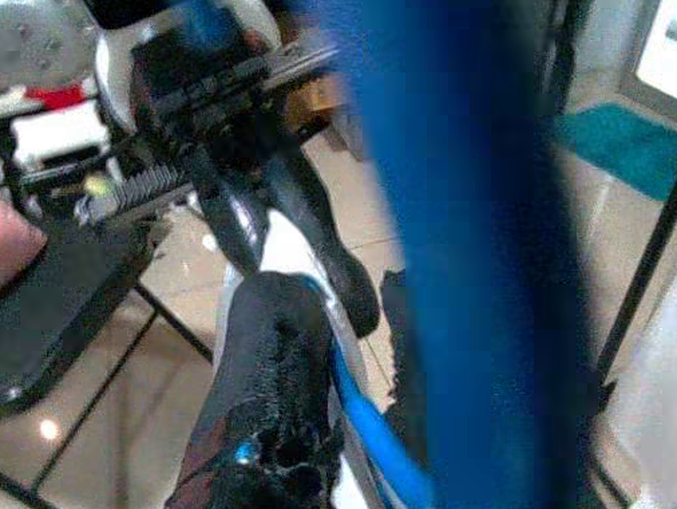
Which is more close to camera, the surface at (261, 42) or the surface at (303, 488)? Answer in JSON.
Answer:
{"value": "surface at (303, 488)"}
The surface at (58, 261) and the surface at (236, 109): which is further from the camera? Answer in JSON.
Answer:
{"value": "surface at (58, 261)"}
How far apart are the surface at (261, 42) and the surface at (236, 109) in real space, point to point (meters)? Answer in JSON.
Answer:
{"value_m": 0.030}
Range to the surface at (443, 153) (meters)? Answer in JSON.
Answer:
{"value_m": 0.070}
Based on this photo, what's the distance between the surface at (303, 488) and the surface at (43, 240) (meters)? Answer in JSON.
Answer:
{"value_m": 0.963}
